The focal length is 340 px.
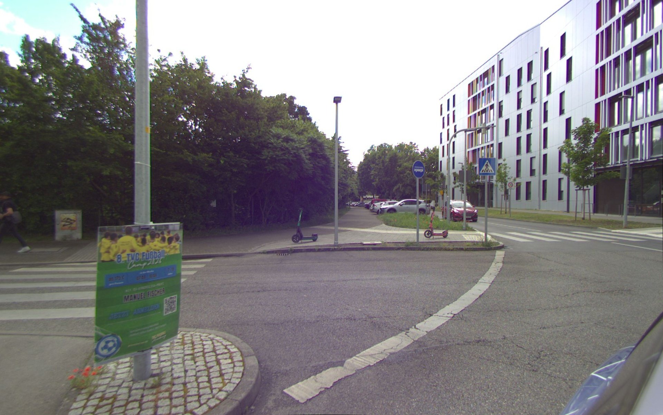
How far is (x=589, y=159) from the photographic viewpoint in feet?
69.6

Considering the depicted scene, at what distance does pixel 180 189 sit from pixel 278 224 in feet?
17.8

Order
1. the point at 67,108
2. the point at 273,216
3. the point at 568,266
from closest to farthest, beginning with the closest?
1. the point at 568,266
2. the point at 67,108
3. the point at 273,216

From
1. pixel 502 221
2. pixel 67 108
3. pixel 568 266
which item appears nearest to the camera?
pixel 568 266

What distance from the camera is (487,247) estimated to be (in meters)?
11.0

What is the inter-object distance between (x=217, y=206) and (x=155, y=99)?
18.4 metres

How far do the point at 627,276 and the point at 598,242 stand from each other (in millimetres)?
6128

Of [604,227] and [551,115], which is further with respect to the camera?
[551,115]

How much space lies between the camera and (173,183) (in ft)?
51.5

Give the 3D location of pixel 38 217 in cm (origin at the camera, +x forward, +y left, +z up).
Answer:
(1489, 1251, -58)

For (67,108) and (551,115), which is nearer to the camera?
(67,108)

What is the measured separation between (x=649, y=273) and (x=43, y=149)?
1873 centimetres

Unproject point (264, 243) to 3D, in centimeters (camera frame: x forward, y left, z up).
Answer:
(1288, 235, -145)

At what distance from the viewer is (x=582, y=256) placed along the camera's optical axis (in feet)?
30.5

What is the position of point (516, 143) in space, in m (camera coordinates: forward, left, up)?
(44.54, -24.57, 7.56)

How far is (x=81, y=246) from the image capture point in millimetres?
11865

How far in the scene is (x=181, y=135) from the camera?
15.8 metres

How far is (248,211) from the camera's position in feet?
62.6

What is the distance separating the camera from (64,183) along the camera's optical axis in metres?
13.6

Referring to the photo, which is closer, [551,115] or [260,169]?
[260,169]

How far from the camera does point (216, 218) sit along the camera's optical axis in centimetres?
1875

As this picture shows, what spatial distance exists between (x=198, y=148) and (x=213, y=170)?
1466 mm

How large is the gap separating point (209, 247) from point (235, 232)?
4.20 meters
